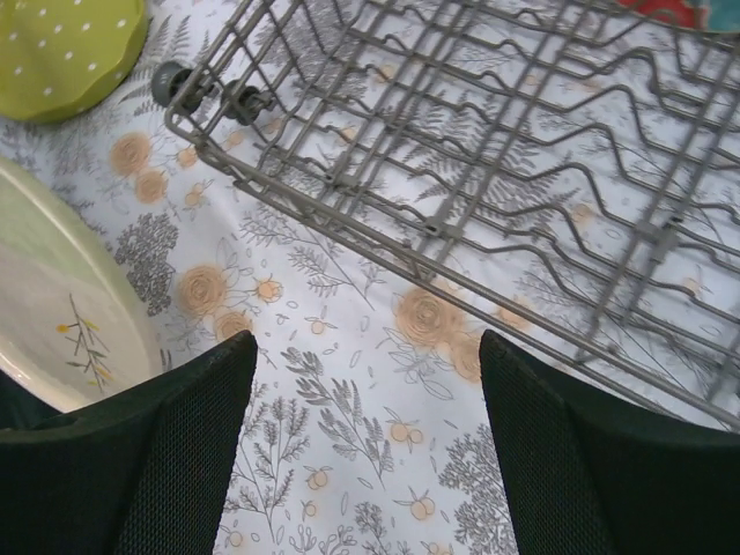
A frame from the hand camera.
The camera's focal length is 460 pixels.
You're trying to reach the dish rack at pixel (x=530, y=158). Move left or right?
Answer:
Right.
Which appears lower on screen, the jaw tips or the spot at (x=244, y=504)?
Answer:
The spot at (x=244, y=504).
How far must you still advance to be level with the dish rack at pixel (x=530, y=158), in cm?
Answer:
18.7 cm.
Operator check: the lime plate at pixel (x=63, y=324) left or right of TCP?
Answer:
Left.
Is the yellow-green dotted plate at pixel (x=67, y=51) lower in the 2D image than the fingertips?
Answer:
No.
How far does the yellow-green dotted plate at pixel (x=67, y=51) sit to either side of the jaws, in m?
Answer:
0.280 m left.
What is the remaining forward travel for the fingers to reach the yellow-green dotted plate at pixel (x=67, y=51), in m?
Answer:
0.348 m.
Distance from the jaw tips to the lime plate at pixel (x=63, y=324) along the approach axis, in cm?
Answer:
6.5 cm.
